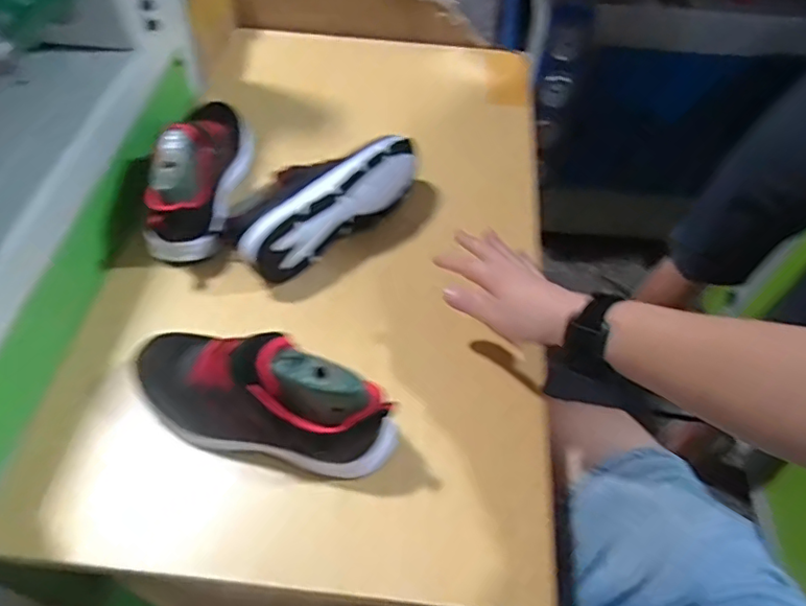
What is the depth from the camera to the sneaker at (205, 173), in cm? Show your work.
Opposite edges: (224, 103), (161, 261)
True size across the view ≈ 19.8 cm
Apparent size = √((224 - 161)² + (261 - 103)²) = 170 px
Focal length ≈ 590 px
Distance = focal length × true size / apparent size = 590 × 19.8 / 170 = 68.7 cm
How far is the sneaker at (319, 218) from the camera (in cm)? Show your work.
Opposite edges: (240, 257), (410, 139)
True size across the view ≈ 23.4 cm
Apparent size = √((410 - 240)² + (257 - 139)²) = 207 px
Distance = focal length × true size / apparent size = 590 × 23.4 / 207 = 66.7 cm
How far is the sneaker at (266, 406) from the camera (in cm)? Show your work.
Opposite edges: (135, 366), (396, 426)
True size across the view ≈ 23.0 cm
Apparent size = √((396 - 135)² + (426 - 366)²) = 268 px
Distance = focal length × true size / apparent size = 590 × 23.0 / 268 = 50.6 cm
